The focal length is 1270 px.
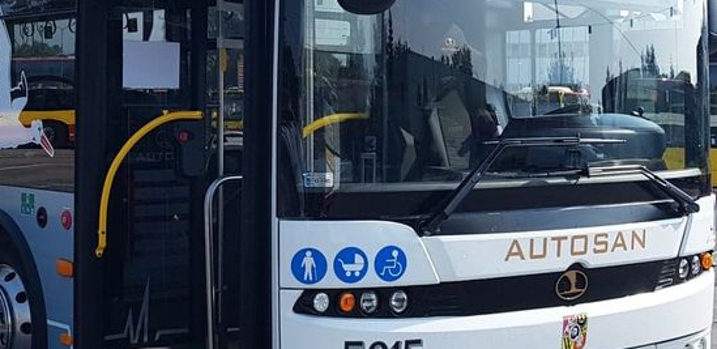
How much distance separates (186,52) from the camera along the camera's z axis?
6.30 metres

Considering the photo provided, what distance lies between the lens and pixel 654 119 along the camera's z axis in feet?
19.1

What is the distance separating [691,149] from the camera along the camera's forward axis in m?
6.06

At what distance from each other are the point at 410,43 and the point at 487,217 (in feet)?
2.55

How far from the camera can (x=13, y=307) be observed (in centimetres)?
667

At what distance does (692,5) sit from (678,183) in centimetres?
86

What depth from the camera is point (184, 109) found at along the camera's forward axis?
6.32 metres

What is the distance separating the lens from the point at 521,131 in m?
5.29

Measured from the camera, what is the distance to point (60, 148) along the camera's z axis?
624 centimetres

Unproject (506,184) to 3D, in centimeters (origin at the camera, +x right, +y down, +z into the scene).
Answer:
(60, 4, 525)

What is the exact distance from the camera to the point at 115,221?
619 cm

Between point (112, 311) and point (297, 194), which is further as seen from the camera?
point (112, 311)

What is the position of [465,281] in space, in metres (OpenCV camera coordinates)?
(0.42, 0.42, 5.13)

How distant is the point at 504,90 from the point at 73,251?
2.30 meters

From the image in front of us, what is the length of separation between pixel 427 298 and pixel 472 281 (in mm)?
213

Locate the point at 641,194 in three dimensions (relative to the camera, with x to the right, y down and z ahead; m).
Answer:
(1.25, 0.08, 5.76)

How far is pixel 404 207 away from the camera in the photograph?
5.00m

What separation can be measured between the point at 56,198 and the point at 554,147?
8.17ft

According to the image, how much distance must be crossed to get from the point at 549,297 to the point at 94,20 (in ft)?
8.39

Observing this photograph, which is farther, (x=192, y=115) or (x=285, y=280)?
(x=192, y=115)

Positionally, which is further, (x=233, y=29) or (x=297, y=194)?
(x=233, y=29)
